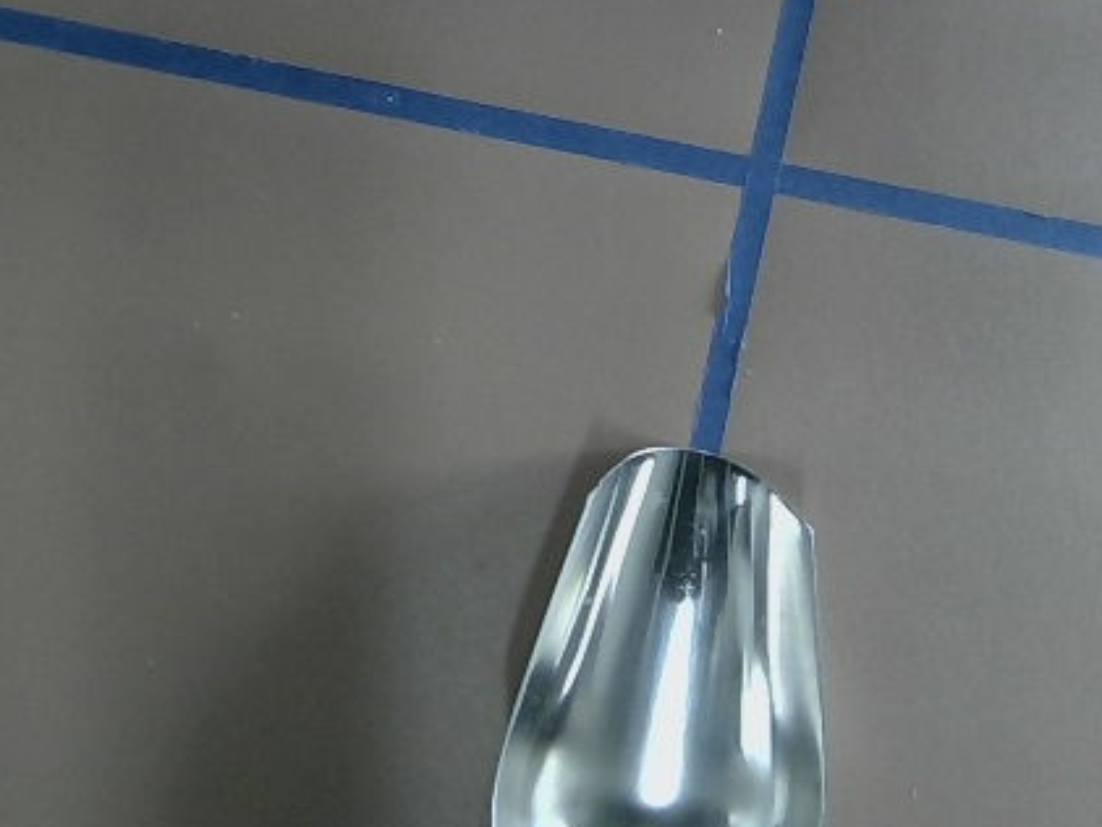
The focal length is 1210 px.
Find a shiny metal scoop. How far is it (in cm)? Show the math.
Pixel: (663, 744)
Edges: (530, 667), (817, 667)
Span in the image = 817 − 530 = 287 px
Actual span ≈ 8.8 cm
Depth = focal length × actual span / span in the image = 1210 × 8.8 / 287 = 37.1 cm
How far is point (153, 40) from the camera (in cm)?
36.8
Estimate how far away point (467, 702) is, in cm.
38.0
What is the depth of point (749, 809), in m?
0.36
